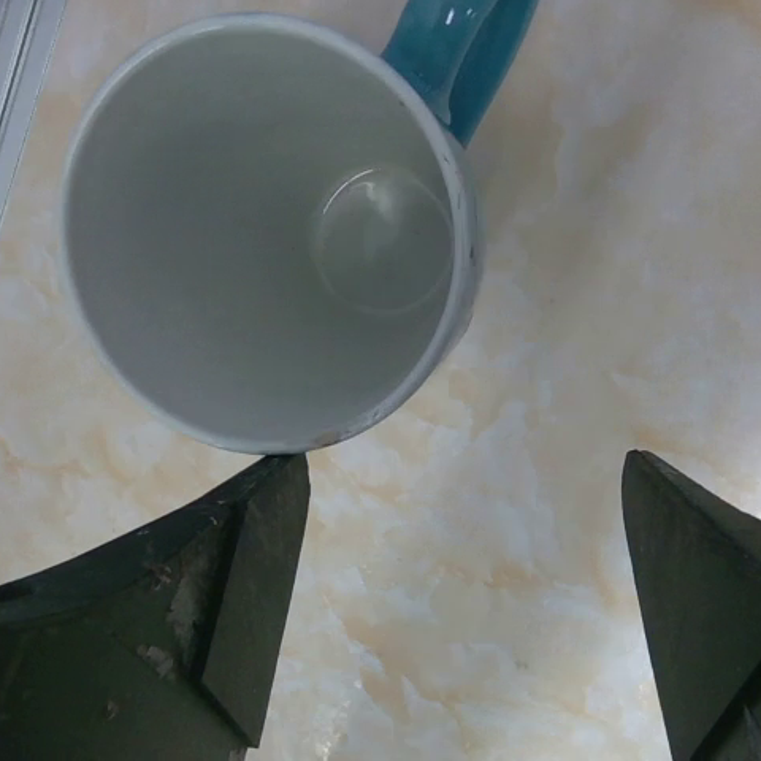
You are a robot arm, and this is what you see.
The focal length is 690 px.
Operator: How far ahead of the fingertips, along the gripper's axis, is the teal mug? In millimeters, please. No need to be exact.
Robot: 74 mm.
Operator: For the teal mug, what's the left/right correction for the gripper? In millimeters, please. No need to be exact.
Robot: 53 mm to the left.
